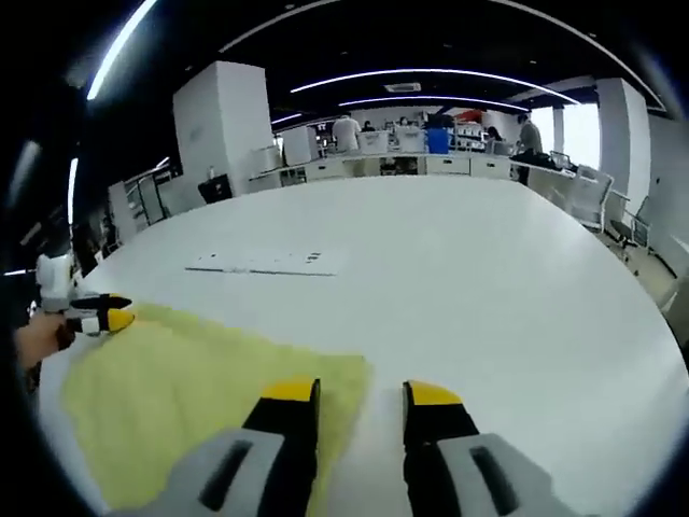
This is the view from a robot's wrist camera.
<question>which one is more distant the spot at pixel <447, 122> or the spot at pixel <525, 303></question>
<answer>spot at pixel <447, 122></answer>
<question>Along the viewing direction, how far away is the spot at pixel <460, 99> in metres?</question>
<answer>4.27</answer>
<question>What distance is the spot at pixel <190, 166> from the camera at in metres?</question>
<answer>2.20</answer>
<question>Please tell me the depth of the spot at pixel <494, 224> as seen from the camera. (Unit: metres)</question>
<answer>0.30</answer>
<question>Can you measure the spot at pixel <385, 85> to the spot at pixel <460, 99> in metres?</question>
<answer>2.06</answer>
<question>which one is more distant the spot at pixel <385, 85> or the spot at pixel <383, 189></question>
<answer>spot at pixel <385, 85></answer>
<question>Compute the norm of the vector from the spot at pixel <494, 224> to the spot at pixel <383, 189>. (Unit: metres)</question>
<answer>0.32</answer>
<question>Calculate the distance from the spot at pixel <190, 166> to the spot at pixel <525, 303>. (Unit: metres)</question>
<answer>3.52</answer>
